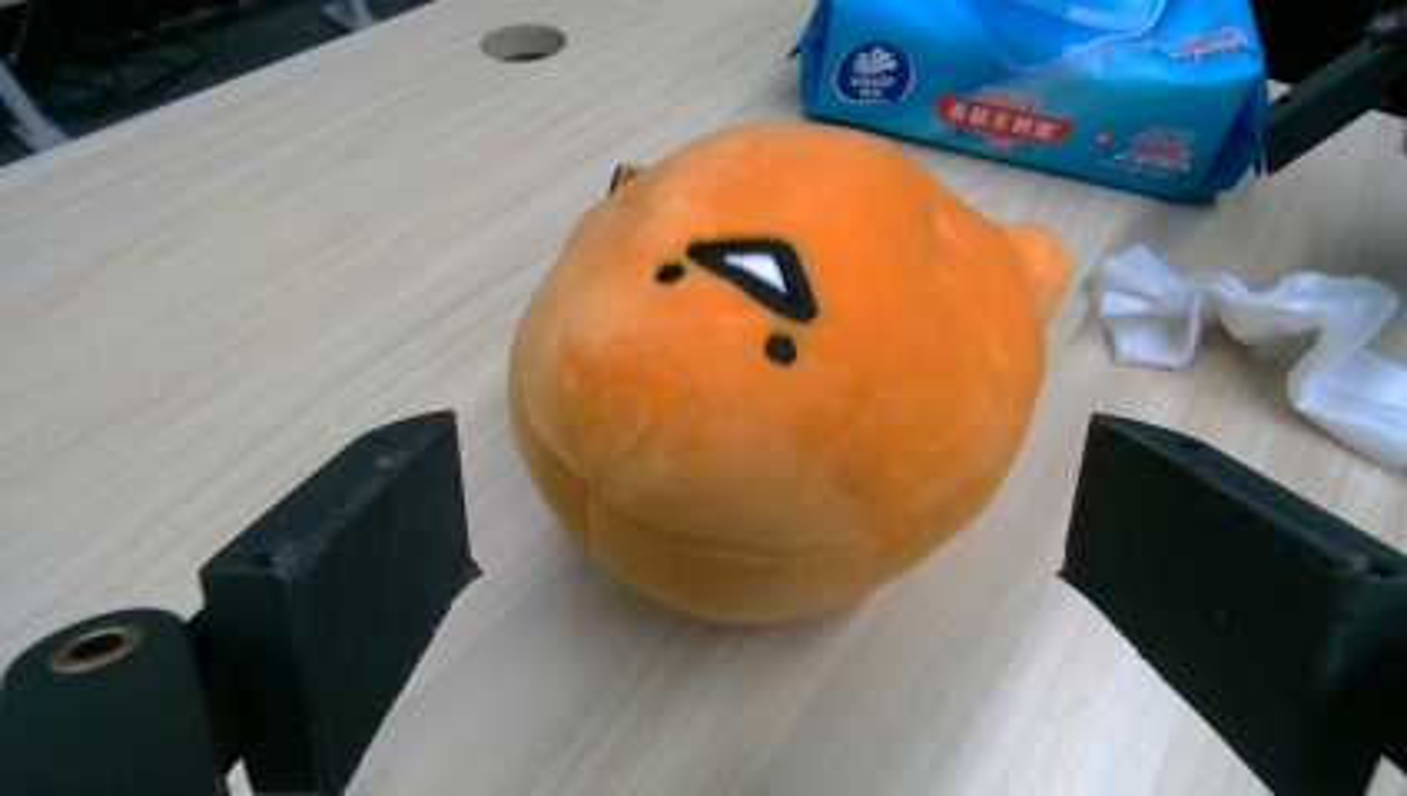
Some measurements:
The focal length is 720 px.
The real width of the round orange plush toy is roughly 10.5 cm.
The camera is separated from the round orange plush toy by 13.1 cm.
